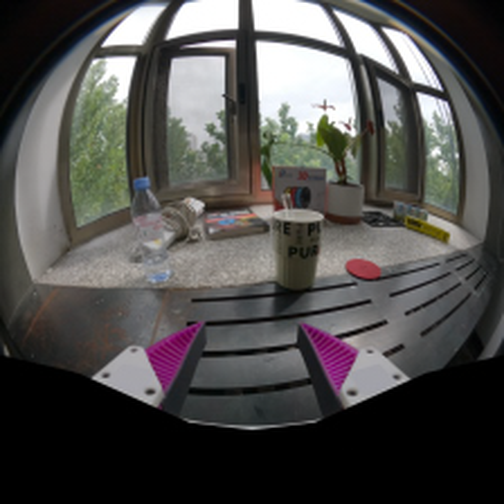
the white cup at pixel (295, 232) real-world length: 6 in.
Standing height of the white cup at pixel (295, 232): 5 in.
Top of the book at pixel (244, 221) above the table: 1 in.
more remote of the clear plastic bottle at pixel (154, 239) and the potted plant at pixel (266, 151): The potted plant.
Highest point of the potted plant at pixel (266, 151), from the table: 13 in.
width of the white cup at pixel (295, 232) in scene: 3 in.
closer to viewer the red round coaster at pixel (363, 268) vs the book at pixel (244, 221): The red round coaster.
